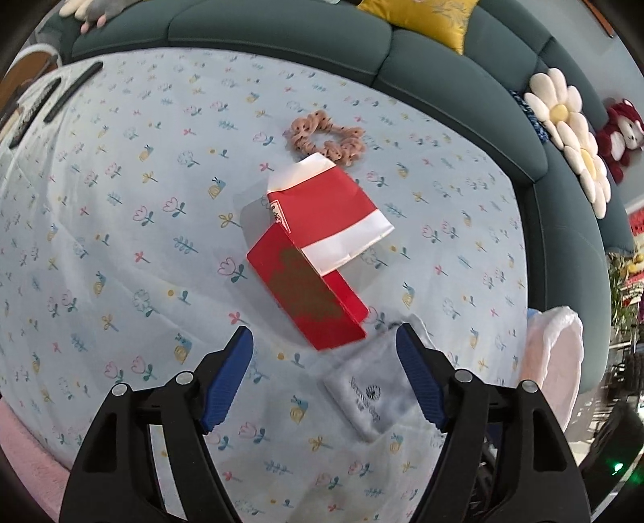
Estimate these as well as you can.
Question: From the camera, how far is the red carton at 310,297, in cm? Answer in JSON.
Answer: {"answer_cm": 16.0}

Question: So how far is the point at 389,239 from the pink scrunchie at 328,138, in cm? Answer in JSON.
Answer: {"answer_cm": 12.8}

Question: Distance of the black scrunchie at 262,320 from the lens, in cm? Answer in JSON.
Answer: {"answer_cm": null}

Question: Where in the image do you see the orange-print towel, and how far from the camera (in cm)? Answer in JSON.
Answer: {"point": null, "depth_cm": null}

